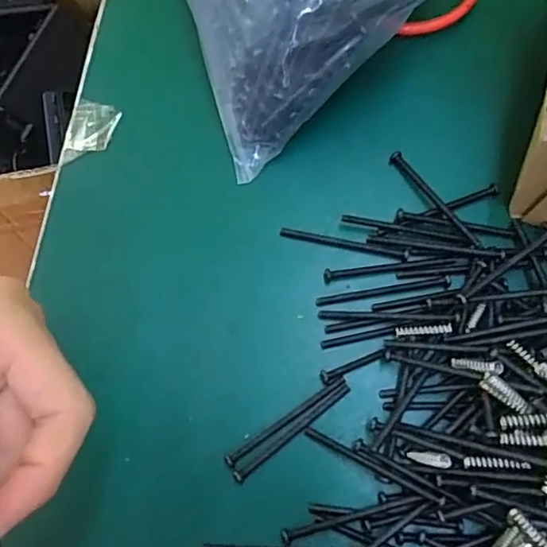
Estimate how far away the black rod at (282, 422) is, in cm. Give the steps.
Edge pixels: (226, 464), (342, 377)
True span ≈ 6.3 cm
Apparent span = sqrt((342 - 226)^2 + (464 - 377)^2) = 145 px
Focal length ≈ 550 px
Distance from the camera = focal length * true span / apparent span = 550 * 6.3 / 145 = 23.9 cm
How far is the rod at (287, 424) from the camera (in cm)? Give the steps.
Edge pixels: (232, 474), (344, 378)
True span ≈ 6.3 cm
Apparent span = sqrt((344 - 232)^2 + (474 - 378)^2) = 148 px
Distance from the camera = focal length * true span / apparent span = 550 * 6.3 / 148 = 23.4 cm
